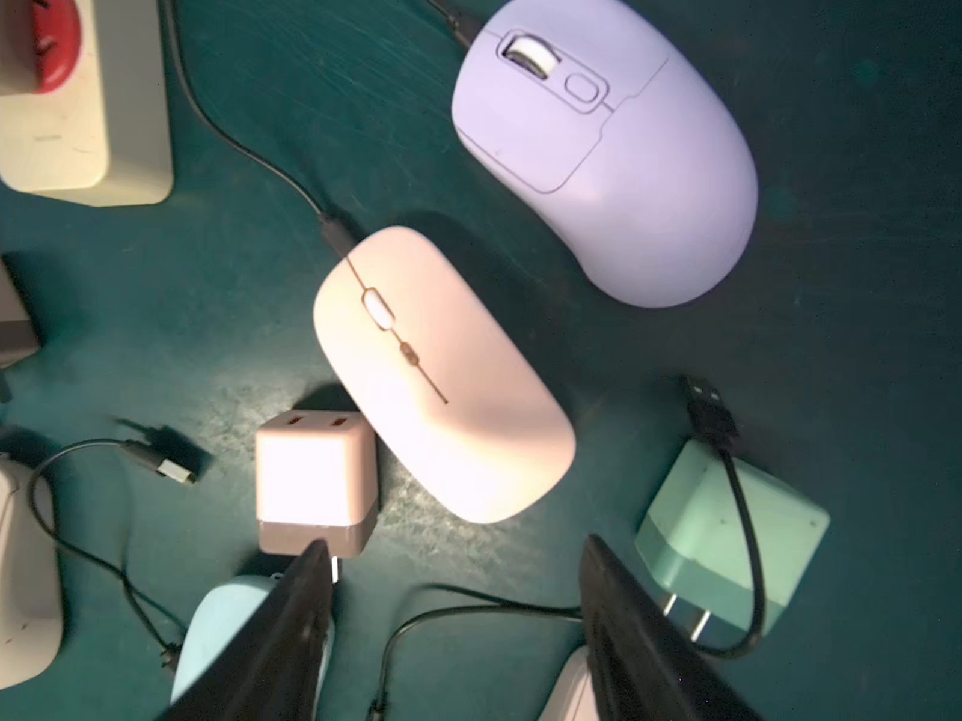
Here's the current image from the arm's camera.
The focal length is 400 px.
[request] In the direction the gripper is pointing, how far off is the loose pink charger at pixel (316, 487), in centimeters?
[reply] 4.5
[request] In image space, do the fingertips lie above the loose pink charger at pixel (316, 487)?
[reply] no
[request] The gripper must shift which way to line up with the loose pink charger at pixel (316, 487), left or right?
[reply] left
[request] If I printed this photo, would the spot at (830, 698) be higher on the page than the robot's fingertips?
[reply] no
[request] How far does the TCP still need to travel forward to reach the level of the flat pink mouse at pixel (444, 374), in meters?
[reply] 0.057
